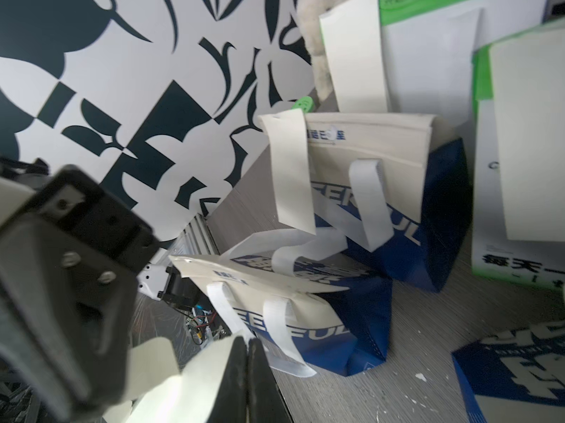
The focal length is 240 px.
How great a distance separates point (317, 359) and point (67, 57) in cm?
69.1

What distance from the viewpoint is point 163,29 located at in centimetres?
51.3

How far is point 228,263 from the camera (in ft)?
0.780

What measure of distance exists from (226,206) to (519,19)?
63.5cm

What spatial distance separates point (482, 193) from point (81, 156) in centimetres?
75.5

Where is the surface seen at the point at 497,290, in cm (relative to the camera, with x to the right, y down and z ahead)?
(25.6, 9.0, 31.8)

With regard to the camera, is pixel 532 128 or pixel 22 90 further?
pixel 22 90

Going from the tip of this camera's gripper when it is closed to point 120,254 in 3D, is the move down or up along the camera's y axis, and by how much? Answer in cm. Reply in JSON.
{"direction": "up", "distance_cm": 2.6}

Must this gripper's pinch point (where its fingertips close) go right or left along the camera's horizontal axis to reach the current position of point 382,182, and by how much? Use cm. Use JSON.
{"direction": "right", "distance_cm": 10.0}

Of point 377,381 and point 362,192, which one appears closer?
point 362,192

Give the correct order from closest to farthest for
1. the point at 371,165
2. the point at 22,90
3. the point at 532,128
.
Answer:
1. the point at 532,128
2. the point at 371,165
3. the point at 22,90

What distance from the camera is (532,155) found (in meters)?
0.172

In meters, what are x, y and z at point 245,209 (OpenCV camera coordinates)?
(-0.110, -0.004, 0.663)

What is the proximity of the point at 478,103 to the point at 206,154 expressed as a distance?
654mm

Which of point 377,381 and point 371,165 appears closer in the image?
point 371,165

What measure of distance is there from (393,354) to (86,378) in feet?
1.211

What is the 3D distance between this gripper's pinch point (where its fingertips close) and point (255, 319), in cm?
20.1

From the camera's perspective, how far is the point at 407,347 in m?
0.339

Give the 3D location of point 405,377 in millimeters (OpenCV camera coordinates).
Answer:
(157, 201, 327)

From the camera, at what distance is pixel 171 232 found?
0.779m

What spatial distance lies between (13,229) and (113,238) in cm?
4.5

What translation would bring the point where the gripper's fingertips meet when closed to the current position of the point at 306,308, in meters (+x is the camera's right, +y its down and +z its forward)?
(0.031, 0.030, 0.123)

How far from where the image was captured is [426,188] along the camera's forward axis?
0.699 ft

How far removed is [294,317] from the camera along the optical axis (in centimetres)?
22.8

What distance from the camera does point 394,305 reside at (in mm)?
367

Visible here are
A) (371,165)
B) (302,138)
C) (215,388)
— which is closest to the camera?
(215,388)

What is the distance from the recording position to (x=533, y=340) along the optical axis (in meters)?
0.230
